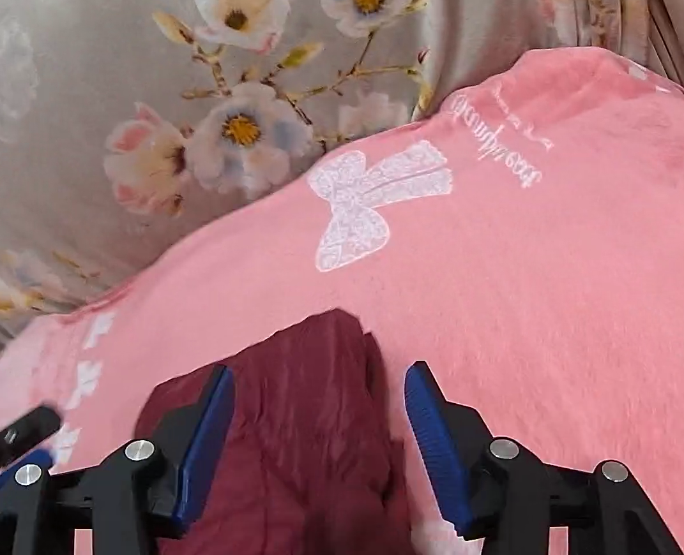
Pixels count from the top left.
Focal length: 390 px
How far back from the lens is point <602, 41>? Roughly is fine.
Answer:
about 50 cm
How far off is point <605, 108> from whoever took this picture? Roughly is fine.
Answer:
about 45 cm
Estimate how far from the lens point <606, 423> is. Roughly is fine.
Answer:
about 21 cm
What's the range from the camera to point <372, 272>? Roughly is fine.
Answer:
about 45 cm
